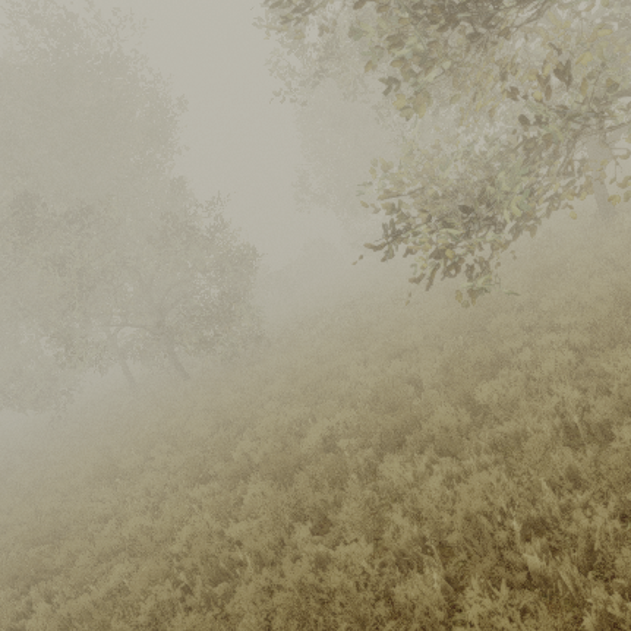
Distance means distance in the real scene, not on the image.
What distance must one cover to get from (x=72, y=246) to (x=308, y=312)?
10829 mm

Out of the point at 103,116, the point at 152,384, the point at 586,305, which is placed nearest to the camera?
the point at 586,305

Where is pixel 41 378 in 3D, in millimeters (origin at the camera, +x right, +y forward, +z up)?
(-13196, 22494, -3111)

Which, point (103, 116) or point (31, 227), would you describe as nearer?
point (31, 227)

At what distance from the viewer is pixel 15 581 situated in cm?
820

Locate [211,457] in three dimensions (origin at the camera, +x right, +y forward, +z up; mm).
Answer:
(-2072, 9227, -2864)

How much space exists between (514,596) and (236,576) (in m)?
3.57

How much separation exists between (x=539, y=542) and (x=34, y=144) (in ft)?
66.3

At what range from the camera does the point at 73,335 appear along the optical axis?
16.7 m

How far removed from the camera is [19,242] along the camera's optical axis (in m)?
13.8

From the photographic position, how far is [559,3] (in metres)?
5.05

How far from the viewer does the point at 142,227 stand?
22523 mm

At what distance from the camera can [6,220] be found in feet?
50.7

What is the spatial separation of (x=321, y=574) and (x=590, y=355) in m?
5.30

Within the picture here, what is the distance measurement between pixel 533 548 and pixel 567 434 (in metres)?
2.20

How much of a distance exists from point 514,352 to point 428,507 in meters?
4.12

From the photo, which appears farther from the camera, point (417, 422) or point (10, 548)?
point (10, 548)

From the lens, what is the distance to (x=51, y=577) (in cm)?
782

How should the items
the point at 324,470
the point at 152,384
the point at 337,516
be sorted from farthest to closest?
1. the point at 152,384
2. the point at 324,470
3. the point at 337,516

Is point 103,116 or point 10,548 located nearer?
point 10,548

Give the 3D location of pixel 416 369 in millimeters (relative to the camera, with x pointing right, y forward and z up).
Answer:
(1981, 9126, -1091)

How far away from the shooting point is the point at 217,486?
8030 millimetres
